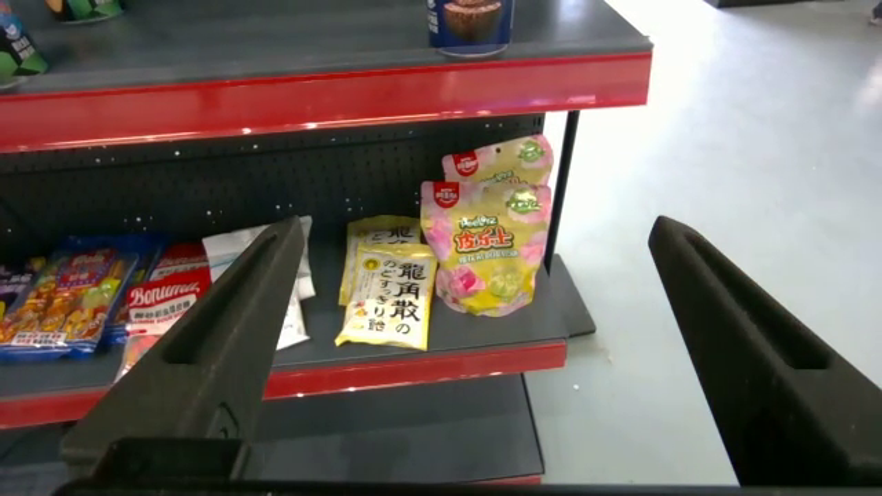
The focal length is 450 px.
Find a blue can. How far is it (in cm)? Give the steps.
Pixel: (470, 22)
Opposite edges: (429, 28), (511, 28)
Apparent size = 511 - 429 = 82 px
Real size ≈ 6.2 cm
Depth = focal length * real size / apparent size = 450 * 6.2 / 82 = 34.0 cm
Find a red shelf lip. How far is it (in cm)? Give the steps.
Pixel: (230, 108)
Opposite edges: (324, 75), (327, 127)
Apparent size = sqrt((327 - 324)^2 + (127 - 75)^2) = 52 px
Real size ≈ 3.8 cm
Depth = focal length * real size / apparent size = 450 * 3.8 / 52 = 32.9 cm
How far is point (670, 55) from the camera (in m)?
2.216
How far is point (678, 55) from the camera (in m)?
2.216
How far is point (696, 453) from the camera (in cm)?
103.4
